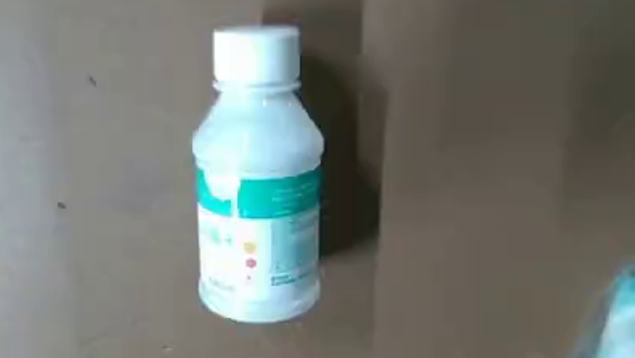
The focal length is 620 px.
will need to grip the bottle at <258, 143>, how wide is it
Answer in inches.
Around 1.7 inches across.
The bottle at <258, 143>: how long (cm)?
Best guess, 10.1 centimeters.
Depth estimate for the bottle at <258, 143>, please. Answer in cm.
I'd say 20.2 centimeters.
